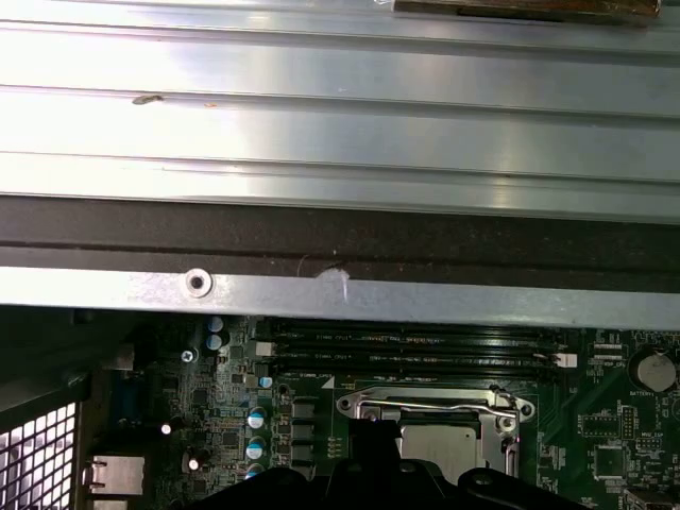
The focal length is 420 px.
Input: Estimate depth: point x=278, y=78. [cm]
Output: 25.1 cm.
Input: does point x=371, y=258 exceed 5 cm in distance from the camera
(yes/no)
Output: Yes.
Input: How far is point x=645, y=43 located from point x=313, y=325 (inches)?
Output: 10.2 in.
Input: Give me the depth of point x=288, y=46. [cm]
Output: 25.0 cm.
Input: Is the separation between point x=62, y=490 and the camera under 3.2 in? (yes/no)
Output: No.
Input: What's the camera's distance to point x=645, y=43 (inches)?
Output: 9.9 in.
